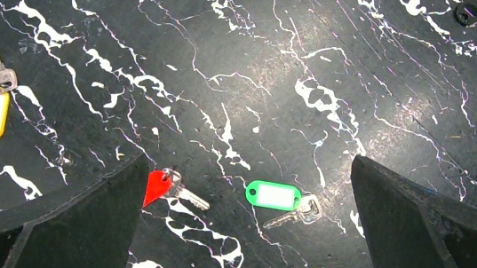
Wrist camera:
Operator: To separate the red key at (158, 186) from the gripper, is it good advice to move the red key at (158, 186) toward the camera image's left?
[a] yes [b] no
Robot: a
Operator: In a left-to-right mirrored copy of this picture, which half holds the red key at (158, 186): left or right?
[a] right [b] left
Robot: a
